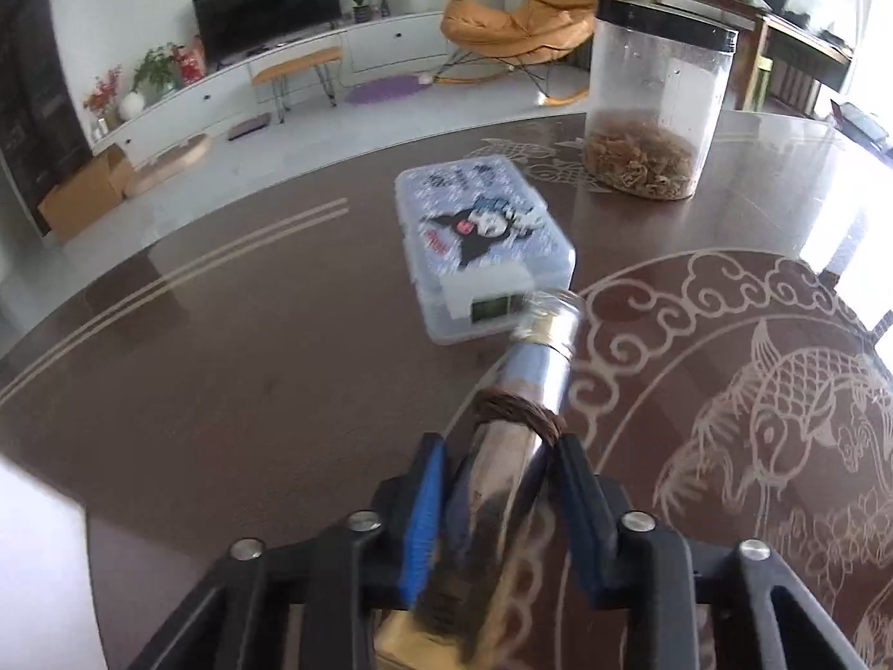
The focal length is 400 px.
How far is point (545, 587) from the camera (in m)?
0.103
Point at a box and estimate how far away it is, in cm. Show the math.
Location: (482, 240)
Opposite edges: (407, 262), (557, 226)
Span in pixels = √((557 - 407)² + (262 - 226)²) = 154 px
Real span ≈ 6.0 cm
Distance from the camera = focal length × real span / span in pixels = 400 × 6.0 / 154 = 15.6 cm
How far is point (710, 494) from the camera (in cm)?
11.8
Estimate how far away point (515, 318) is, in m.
0.154
